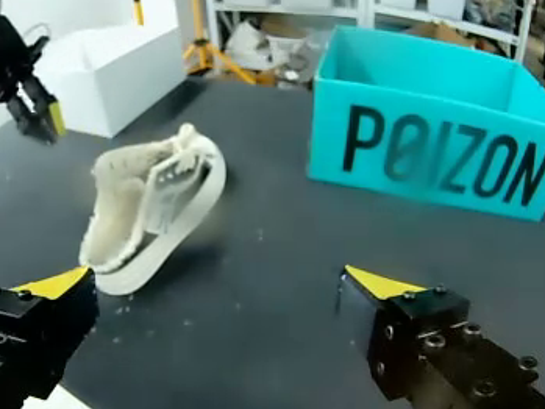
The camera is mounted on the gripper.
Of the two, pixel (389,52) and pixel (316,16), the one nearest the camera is pixel (389,52).
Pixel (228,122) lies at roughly 23 inches from the camera.
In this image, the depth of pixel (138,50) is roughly 22 inches.
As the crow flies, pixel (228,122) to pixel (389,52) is 14 inches.
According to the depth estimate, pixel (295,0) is 77 inches from the camera.
